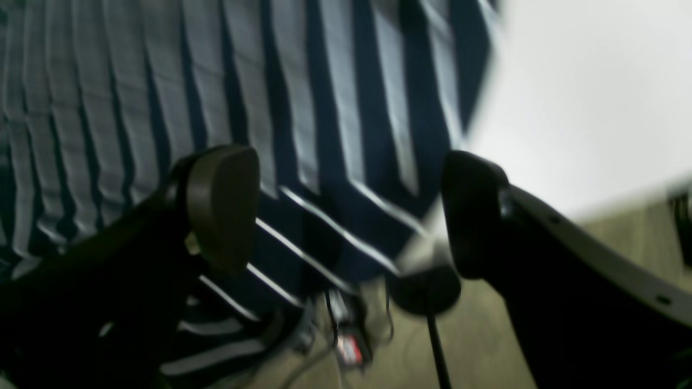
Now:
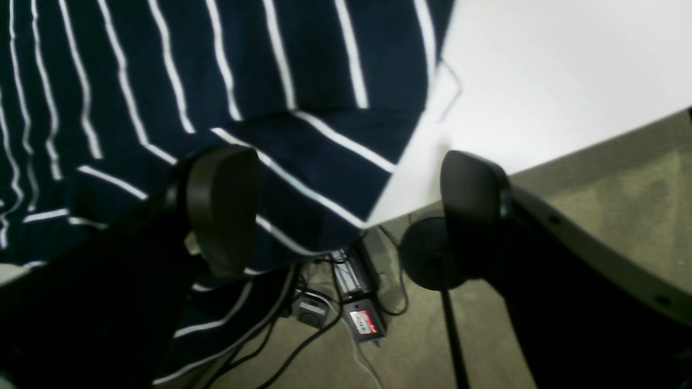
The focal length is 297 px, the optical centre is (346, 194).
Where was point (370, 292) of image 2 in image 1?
[358, 320]
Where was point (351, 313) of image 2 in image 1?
[339, 342]
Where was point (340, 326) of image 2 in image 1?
[325, 355]
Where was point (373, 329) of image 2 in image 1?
[359, 358]
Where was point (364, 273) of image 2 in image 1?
[353, 304]
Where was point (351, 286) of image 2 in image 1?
[340, 314]
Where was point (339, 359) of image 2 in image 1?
out of view
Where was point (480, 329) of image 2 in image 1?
[463, 357]
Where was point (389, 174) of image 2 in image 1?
[416, 225]
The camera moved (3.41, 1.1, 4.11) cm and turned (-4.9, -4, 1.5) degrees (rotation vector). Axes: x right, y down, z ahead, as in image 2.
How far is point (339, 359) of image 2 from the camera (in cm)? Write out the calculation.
In image 1: out of view, so can't triangulate
Depth: about 98.6 cm
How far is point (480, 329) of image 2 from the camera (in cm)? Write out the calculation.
In image 1: (463, 357)
Lens distortion: small
Corrected for the turn = (463, 357) rotated by (4.9, 4, -1.5) degrees = (486, 326)
Disparity in x = 486 - 480 = 6 px, too small to triangulate
Depth: about 85.5 cm
